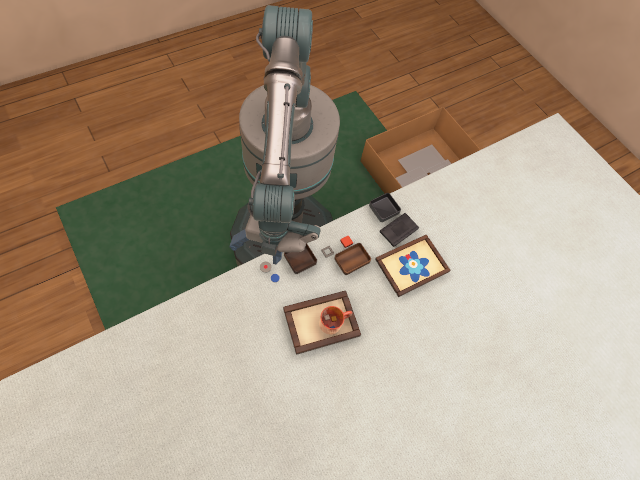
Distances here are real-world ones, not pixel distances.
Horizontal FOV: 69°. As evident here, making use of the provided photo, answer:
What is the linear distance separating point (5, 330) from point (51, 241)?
474mm

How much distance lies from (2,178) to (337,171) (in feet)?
6.008

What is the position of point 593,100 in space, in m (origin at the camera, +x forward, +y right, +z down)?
(3.075, 1.811, -0.924)

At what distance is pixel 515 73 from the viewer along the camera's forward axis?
3236 millimetres

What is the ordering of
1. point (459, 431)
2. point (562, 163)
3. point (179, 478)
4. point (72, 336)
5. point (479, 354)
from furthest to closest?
1. point (72, 336)
2. point (562, 163)
3. point (479, 354)
4. point (459, 431)
5. point (179, 478)

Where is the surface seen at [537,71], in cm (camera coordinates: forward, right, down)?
(326.5, 152.9, -118.5)

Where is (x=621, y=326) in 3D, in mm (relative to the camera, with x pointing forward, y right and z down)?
(1622, 1053, 302)

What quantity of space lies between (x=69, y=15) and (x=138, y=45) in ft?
1.468

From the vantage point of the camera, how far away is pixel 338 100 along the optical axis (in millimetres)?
2964

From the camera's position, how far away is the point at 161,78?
2.929 metres

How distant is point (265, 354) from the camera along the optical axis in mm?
1469

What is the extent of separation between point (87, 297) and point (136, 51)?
5.519 feet

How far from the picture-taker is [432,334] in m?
1.548

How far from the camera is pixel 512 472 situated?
1.378 metres

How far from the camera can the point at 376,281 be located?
1616 mm

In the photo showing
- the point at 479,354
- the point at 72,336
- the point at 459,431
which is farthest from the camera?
the point at 72,336

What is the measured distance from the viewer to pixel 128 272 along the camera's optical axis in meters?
2.324

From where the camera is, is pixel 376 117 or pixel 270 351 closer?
pixel 270 351

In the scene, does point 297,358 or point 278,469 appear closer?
point 278,469

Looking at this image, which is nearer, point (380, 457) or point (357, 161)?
point (380, 457)

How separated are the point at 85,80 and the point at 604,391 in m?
3.107

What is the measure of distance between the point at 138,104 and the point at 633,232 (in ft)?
8.707

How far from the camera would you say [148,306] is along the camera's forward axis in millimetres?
2256
